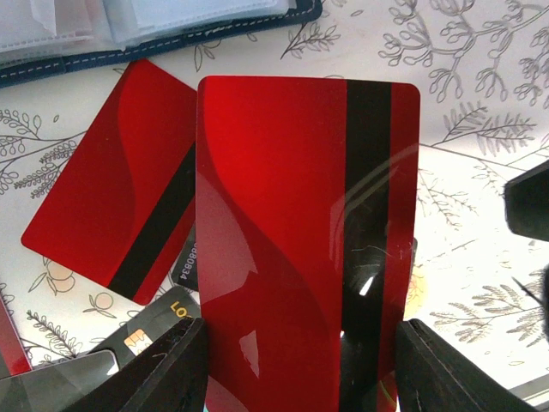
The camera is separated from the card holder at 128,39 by 14 cm.
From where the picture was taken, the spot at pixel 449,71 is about 16 cm away.
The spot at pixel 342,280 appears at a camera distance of 9 cm.
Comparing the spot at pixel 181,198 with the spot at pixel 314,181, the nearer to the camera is the spot at pixel 314,181.
